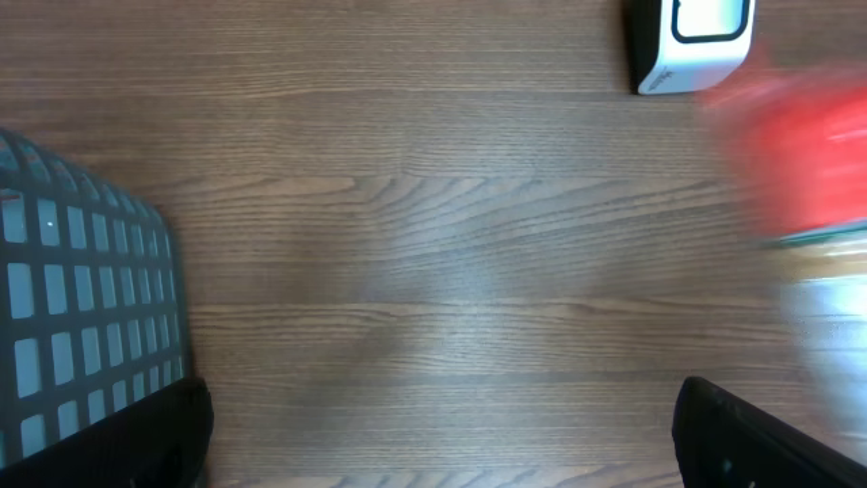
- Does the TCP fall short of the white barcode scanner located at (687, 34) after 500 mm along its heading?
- No.
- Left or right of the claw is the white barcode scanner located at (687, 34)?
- Right.
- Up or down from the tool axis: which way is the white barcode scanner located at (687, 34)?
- Up.
